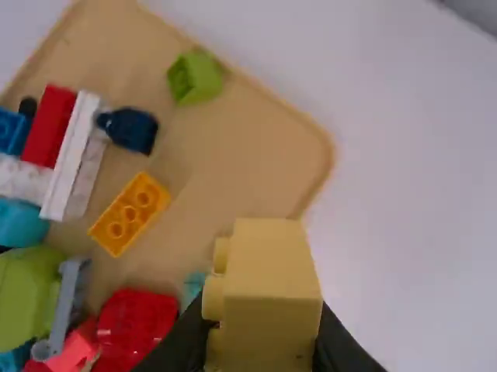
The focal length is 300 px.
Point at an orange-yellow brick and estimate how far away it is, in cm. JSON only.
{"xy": [130, 213], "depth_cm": 23.7}
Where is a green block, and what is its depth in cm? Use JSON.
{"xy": [194, 77], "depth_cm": 23.4}
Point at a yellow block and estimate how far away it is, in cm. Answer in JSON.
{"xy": [268, 291], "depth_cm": 6.3}
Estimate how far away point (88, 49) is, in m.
0.266
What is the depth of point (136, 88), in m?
0.264
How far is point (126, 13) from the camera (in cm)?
26.7
